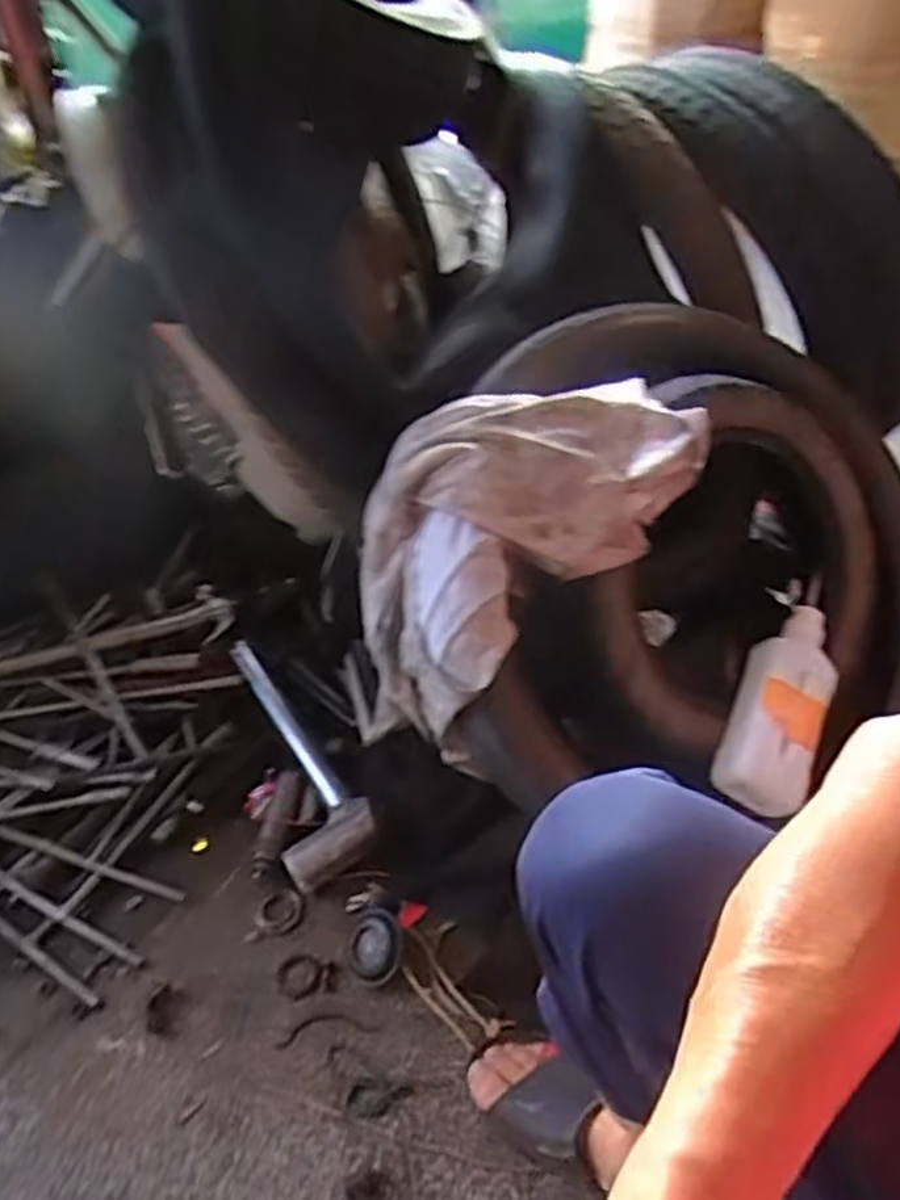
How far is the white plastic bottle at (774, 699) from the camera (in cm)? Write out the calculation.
Opposite edges: (817, 608), (749, 811)
True span ~ 20.2 cm
Span in pixels = sqrt((817 - 749)**2 + (811 - 608)**2) = 214 px
Focal length ~ 870 px
Distance = focal length * true span / span in pixels = 870 * 20.2 / 214 = 82.1 cm
